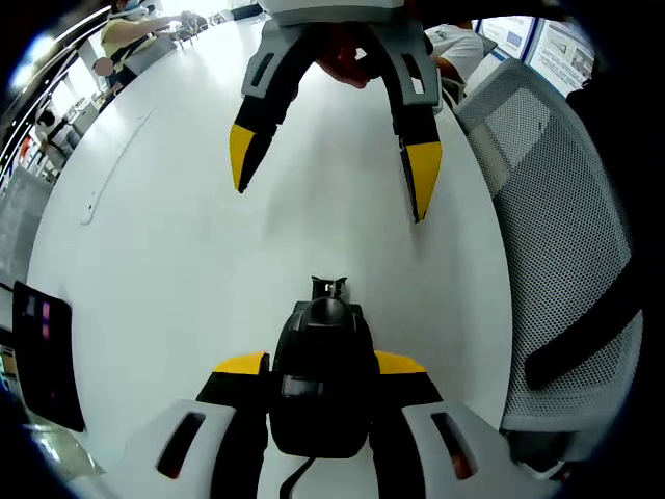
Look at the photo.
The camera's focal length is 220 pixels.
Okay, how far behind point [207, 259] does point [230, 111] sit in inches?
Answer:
3.0 inches
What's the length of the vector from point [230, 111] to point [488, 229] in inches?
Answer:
14.7 inches
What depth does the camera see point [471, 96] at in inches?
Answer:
8.4 inches
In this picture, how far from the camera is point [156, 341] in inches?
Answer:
6.0 inches
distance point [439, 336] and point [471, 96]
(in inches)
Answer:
13.2 inches
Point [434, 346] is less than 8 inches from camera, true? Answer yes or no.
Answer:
yes
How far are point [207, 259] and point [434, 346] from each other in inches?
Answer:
8.3 inches
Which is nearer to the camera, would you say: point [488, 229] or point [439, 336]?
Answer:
point [439, 336]
